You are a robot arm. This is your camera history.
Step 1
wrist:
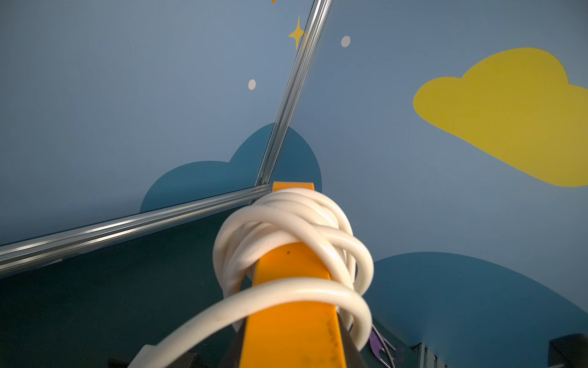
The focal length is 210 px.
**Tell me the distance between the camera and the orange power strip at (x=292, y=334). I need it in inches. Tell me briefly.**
Close to 2.7 inches.

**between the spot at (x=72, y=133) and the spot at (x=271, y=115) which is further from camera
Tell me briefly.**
Probably the spot at (x=271, y=115).

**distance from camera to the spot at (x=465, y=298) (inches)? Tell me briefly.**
20.2 inches, roughly.

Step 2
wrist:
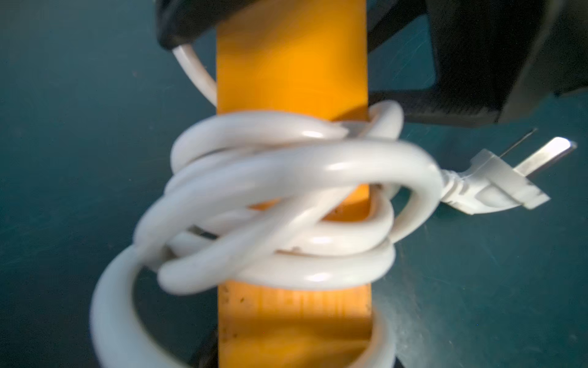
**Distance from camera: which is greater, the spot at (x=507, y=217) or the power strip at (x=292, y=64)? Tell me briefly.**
It would be the spot at (x=507, y=217).

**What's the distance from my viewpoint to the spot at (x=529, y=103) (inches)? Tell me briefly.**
Somewhere near 2.4 inches.

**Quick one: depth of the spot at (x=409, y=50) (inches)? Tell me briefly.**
I'd estimate 5.7 inches.

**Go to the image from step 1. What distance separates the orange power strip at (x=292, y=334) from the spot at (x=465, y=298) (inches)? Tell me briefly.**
~25.6 inches

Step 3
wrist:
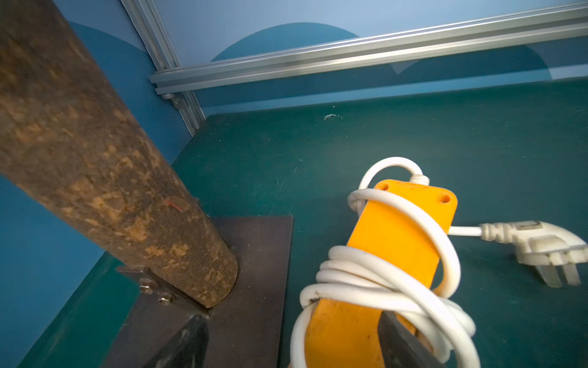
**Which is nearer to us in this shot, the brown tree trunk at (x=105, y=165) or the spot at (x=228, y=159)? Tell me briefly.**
The brown tree trunk at (x=105, y=165), it seems.

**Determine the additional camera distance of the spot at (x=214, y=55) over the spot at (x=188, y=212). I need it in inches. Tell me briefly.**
The gap is 10.1 inches.

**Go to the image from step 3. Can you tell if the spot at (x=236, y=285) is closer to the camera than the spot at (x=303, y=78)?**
Yep

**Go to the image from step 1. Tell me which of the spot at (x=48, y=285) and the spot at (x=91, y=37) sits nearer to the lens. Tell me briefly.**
Should be the spot at (x=91, y=37).

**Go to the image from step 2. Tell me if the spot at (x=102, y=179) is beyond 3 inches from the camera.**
Yep

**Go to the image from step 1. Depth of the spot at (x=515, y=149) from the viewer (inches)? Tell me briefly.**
Depth: 16.4 inches.

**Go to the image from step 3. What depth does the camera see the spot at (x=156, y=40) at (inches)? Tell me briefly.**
Depth: 14.3 inches.

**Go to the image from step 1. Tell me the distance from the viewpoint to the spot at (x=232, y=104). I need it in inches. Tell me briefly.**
Around 20.6 inches.

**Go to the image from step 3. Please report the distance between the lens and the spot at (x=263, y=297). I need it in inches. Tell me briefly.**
It's roughly 6.6 inches from the lens.

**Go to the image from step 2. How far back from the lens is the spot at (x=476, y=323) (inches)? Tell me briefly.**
Somewhere near 4.5 inches.

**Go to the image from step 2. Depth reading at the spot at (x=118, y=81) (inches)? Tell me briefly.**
Maybe 5.1 inches.

